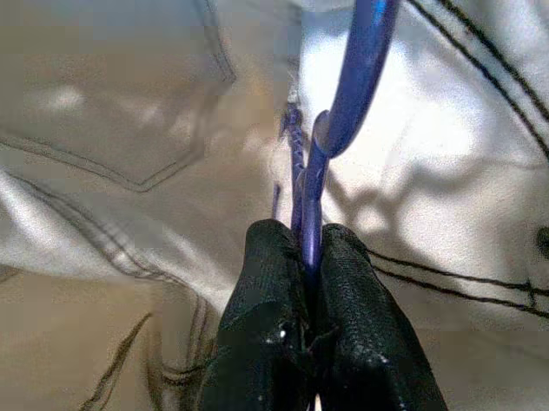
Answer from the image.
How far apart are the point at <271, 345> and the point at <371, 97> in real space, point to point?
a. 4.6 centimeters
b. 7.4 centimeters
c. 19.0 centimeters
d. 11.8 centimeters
a
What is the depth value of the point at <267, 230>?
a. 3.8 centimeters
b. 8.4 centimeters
b
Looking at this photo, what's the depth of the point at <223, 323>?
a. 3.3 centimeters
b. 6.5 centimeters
b
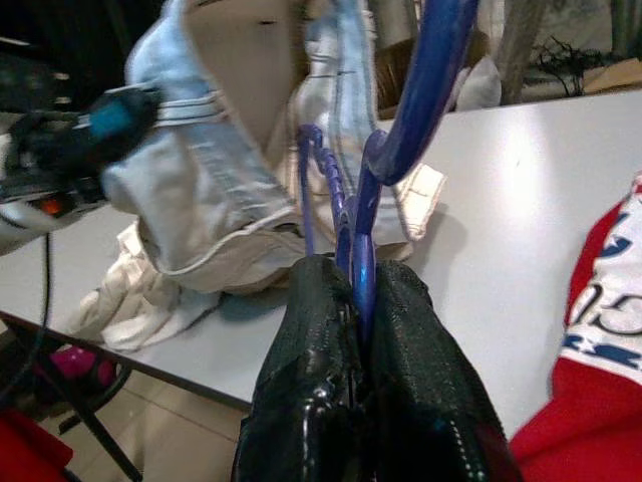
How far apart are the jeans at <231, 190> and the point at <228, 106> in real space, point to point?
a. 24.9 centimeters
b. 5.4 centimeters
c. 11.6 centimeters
b
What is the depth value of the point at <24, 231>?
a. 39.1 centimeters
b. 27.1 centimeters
b
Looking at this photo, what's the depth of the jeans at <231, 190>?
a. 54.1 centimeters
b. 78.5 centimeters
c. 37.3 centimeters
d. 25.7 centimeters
d
